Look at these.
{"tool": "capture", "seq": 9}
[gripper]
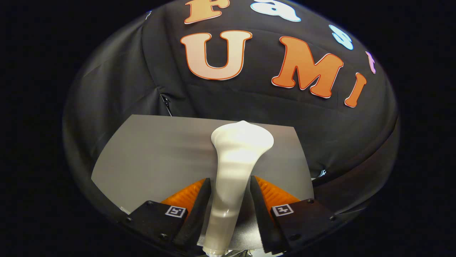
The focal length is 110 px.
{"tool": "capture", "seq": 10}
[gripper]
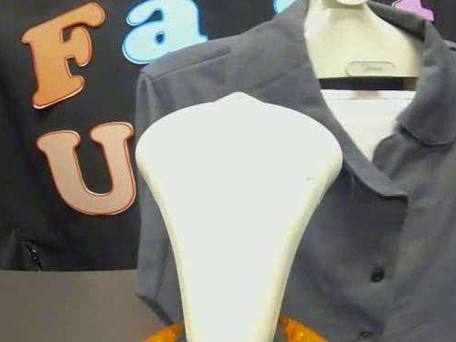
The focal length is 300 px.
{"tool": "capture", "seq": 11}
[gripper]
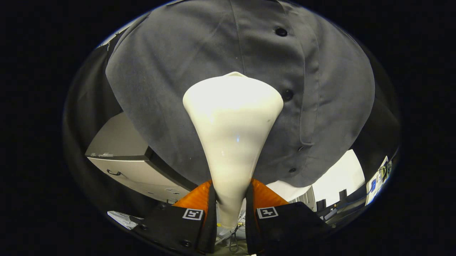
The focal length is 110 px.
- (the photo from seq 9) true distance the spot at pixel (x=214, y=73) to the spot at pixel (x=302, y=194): 70 cm
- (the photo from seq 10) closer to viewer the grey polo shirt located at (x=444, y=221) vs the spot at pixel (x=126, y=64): the grey polo shirt located at (x=444, y=221)
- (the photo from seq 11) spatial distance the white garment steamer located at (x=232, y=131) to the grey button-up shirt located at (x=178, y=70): 11 cm
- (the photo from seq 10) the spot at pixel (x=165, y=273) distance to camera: 24 cm
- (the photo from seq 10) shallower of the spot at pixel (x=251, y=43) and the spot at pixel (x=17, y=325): the spot at pixel (x=251, y=43)
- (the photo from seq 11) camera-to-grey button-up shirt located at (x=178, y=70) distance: 11 cm
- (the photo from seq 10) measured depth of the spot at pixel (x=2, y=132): 84 cm
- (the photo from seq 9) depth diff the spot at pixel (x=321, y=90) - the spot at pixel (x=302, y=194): 31 cm
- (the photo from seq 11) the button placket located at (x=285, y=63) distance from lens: 11 cm
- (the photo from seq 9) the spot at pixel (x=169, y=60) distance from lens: 51 cm
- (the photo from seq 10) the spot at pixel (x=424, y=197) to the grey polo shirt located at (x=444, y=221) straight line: 4 cm
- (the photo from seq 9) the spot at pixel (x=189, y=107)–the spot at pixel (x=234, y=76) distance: 44 cm
